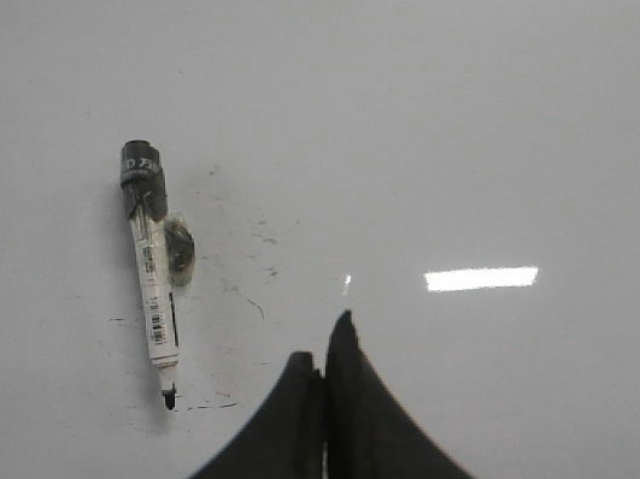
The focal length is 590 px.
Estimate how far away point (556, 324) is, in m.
0.330
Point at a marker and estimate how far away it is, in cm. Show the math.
Position in the image: (142, 182)
Edges: (137, 141), (171, 409)
Apparent size = sqrt((171 - 137)**2 + (409 - 141)**2) = 270 px
Real size ~ 13.7 cm
Depth = focal length * real size / apparent size = 590 * 13.7 / 270 = 29.9 cm
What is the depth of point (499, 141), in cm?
34.2
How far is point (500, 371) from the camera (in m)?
0.324
